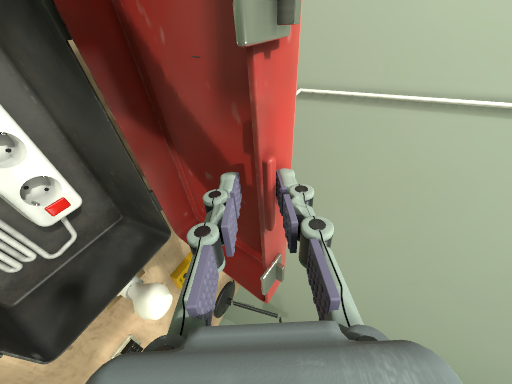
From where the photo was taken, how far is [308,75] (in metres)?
0.430

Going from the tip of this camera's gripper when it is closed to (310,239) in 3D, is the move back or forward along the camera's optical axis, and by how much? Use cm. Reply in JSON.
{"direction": "back", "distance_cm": 5.1}

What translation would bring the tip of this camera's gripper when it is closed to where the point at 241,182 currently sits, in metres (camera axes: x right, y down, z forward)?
(-0.019, -0.014, 0.101)

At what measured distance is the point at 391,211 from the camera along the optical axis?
524 mm

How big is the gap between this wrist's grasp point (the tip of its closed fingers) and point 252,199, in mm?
107

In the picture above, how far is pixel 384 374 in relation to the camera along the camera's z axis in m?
0.038

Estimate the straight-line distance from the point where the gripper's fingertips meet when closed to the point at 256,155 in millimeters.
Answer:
31

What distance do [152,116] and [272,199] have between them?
21.3 cm

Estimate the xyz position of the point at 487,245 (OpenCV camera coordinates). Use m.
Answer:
(0.526, 0.122, 0.467)

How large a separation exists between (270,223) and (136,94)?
0.219 meters

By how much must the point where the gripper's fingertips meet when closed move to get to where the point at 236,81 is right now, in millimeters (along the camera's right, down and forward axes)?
(-17, -91, 24)

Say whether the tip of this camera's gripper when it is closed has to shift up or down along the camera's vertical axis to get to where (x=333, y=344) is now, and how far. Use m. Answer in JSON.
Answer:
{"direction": "down", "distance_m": 0.030}

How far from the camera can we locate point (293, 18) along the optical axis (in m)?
0.080

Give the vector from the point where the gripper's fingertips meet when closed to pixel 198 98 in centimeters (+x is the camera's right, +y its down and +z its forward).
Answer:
(-5.9, -9.6, 6.4)

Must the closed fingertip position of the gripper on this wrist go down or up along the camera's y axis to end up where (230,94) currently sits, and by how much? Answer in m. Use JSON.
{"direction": "up", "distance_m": 0.087}

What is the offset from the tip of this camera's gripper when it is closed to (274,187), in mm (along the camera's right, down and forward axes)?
(11, -6, -1)

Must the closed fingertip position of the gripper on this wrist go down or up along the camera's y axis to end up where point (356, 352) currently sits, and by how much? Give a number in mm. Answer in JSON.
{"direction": "down", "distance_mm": 30}

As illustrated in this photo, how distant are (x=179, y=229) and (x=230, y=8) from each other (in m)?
0.329

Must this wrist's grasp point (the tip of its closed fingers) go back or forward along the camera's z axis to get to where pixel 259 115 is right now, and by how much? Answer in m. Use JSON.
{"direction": "back", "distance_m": 0.034}

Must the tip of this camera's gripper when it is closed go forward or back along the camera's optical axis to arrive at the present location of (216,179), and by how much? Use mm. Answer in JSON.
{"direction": "forward", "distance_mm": 133}
